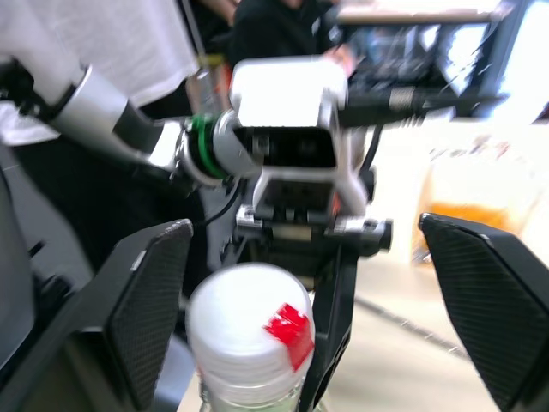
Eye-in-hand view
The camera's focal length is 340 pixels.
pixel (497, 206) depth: 29.0cm
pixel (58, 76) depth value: 27.0cm
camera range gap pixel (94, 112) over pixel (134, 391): 23.0cm
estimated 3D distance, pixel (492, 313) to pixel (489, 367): 1.3cm
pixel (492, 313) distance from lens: 7.0cm
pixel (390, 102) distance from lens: 14.4cm
